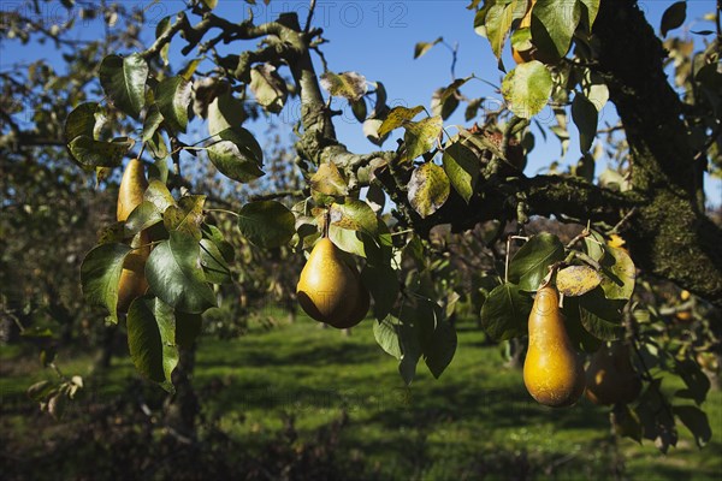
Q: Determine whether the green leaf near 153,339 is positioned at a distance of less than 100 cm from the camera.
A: Yes.
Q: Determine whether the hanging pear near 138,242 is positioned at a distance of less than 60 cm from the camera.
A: No.
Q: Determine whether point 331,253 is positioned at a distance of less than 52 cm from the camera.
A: No.
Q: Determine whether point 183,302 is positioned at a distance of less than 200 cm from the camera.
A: Yes.
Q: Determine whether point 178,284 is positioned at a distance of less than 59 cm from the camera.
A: No.
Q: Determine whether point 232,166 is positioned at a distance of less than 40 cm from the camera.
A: No.
